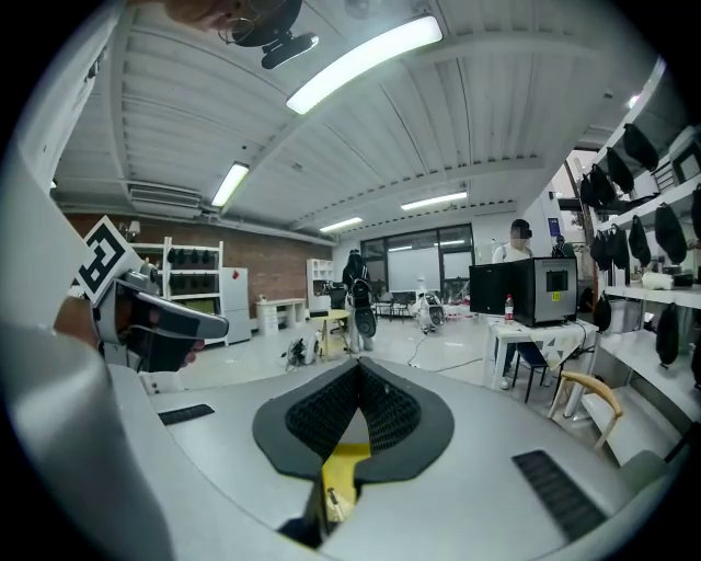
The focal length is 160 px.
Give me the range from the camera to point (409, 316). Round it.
Around 442 centimeters
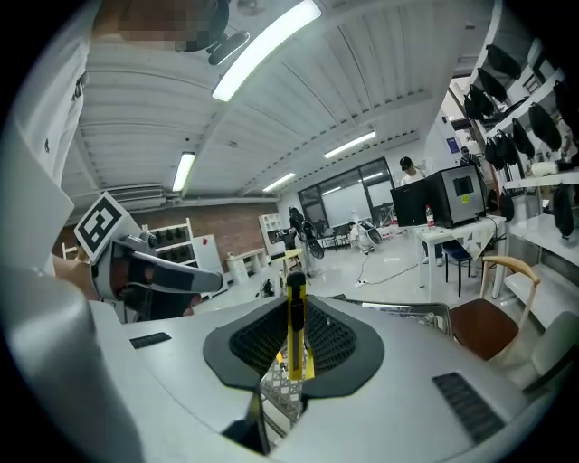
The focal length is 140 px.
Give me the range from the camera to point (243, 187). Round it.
Around 429 centimeters
